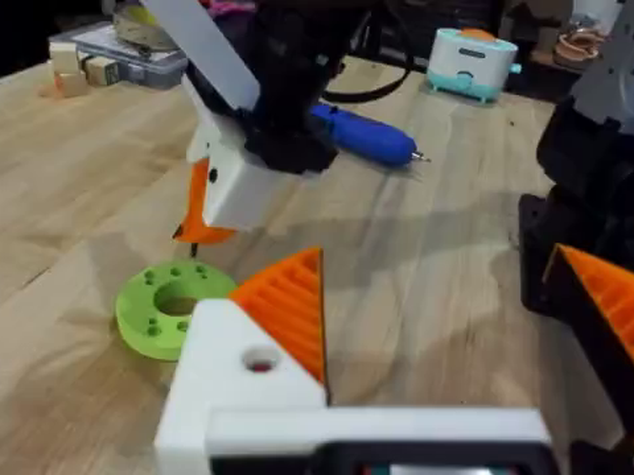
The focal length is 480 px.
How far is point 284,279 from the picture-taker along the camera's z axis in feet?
0.519

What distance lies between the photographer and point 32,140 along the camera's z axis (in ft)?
1.783

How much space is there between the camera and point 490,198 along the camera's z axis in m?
0.565

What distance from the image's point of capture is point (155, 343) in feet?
1.053

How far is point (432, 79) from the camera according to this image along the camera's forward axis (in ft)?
2.712

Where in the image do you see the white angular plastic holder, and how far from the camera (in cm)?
[243, 384], 11.7 cm

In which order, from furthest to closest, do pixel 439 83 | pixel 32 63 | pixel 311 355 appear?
pixel 32 63
pixel 439 83
pixel 311 355

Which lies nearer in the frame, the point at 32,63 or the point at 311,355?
the point at 311,355

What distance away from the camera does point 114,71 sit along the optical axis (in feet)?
2.243

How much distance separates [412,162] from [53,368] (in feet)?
1.498

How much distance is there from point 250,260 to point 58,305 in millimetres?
151

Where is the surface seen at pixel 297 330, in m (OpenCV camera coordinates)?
(-0.005, 0.027, 0.138)

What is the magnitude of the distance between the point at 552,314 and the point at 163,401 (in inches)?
12.78

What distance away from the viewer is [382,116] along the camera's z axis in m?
0.718

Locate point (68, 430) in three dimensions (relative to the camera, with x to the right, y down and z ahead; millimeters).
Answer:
(-147, 114, 286)

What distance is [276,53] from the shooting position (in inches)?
10.50

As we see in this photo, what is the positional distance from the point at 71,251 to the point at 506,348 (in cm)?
36.6

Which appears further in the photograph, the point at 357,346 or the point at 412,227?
the point at 412,227
